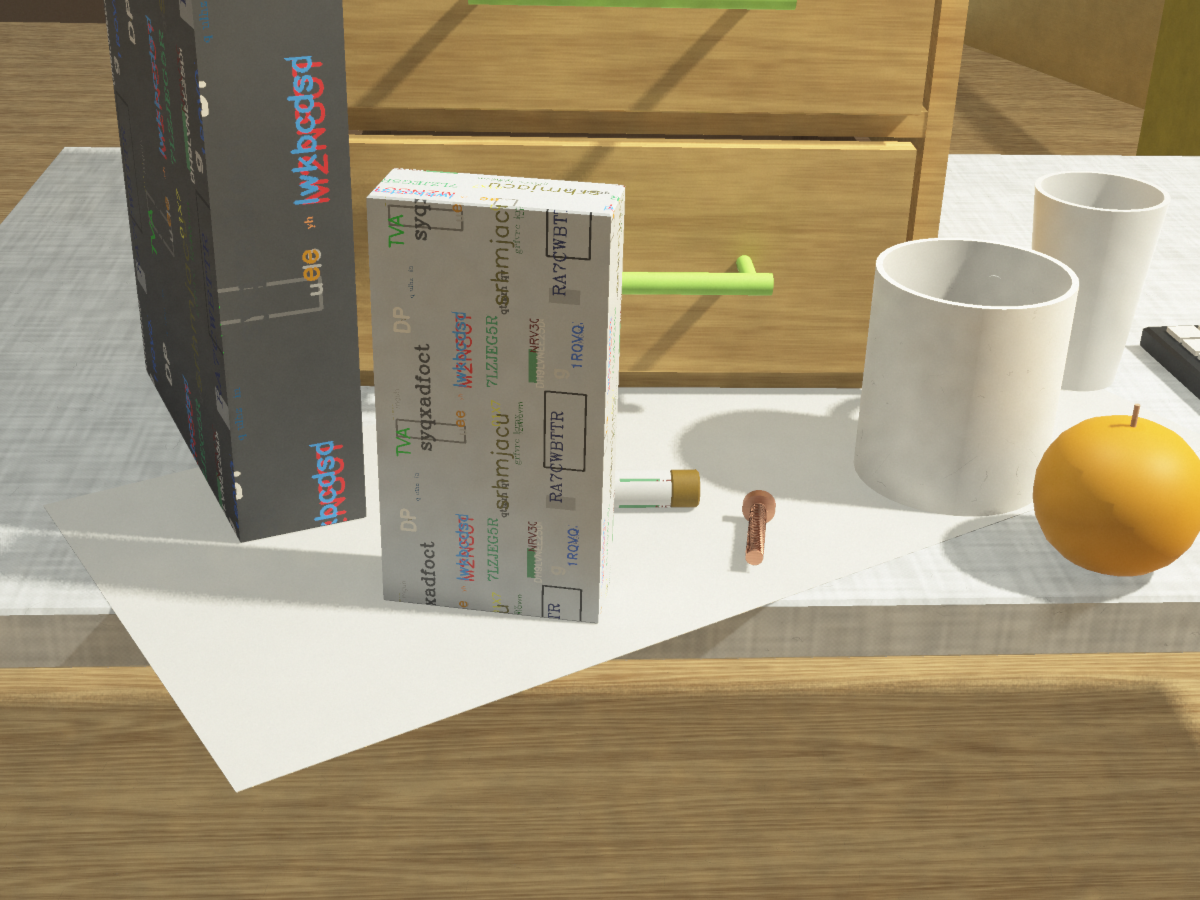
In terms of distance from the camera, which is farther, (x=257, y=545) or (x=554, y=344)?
(x=257, y=545)

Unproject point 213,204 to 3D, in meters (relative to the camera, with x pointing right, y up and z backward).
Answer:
(-0.153, 0.097, -0.622)

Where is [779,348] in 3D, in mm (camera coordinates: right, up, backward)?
(94, 53, -829)

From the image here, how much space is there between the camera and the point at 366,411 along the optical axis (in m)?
0.815

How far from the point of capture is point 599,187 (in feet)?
1.938

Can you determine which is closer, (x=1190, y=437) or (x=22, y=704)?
(x=1190, y=437)

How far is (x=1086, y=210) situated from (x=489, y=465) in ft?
1.216

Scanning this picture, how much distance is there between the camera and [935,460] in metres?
0.723

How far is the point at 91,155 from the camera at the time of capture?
1.193m

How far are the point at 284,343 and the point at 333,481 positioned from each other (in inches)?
2.82

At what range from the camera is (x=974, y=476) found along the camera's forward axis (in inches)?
28.45

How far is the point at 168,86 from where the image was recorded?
0.654 metres

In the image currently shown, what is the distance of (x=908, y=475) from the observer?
73.3 centimetres

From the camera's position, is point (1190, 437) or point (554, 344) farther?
point (1190, 437)

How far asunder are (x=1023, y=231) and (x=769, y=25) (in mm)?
407

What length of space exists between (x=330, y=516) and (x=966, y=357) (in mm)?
292

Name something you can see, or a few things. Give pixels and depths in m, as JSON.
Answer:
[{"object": "mug", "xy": [962, 373], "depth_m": 0.700}, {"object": "box", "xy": [496, 389], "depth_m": 0.602}]

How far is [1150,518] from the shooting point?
65.0 centimetres
